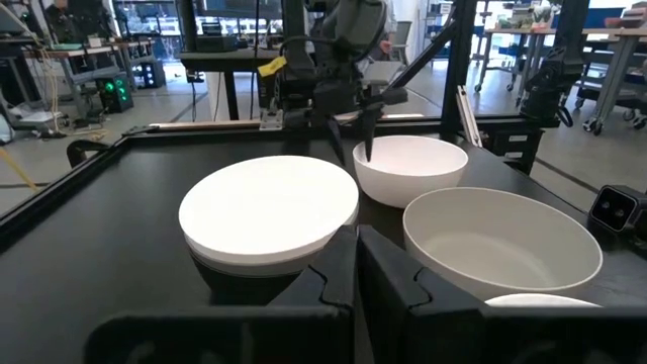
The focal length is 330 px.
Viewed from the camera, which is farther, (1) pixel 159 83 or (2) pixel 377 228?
(1) pixel 159 83

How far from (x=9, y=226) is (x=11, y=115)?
15.668 feet

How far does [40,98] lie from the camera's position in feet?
13.586

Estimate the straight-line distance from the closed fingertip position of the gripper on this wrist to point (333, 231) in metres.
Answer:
0.144

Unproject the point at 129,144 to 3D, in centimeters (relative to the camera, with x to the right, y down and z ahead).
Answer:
(-41.9, -8.8, 69.3)

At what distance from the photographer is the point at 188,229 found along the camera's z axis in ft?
0.831

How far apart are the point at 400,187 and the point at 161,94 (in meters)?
5.755

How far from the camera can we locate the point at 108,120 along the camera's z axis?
4.288m

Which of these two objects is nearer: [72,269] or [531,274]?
[531,274]

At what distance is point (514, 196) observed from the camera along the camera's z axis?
0.341 metres

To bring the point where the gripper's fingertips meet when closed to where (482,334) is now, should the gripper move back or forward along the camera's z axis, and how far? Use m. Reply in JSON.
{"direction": "back", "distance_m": 0.074}

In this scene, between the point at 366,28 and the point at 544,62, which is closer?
the point at 366,28

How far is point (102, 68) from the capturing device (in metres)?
4.571

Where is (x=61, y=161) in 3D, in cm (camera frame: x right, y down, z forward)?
(-254.9, -22.9, 311.0)

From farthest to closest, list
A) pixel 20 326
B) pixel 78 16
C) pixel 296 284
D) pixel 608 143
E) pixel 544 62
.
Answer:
pixel 78 16, pixel 608 143, pixel 544 62, pixel 20 326, pixel 296 284

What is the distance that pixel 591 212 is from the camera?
1.320ft

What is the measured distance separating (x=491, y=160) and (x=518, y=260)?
30.7cm

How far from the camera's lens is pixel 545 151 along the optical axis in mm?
3015

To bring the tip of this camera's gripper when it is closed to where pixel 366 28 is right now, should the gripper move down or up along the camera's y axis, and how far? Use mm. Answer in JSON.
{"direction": "up", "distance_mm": 208}

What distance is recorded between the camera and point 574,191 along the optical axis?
2.301 m

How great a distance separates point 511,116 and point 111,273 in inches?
34.10

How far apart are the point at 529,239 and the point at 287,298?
1.121ft

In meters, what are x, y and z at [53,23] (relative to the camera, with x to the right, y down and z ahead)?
(-3.333, -1.969, 3.951)

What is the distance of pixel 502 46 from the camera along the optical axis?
4.482 meters

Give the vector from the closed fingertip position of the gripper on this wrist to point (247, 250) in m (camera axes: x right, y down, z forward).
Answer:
(-0.066, 0.027, 0.123)

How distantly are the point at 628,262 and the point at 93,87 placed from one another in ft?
18.357

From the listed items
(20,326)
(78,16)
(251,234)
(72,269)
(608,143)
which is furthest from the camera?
(78,16)
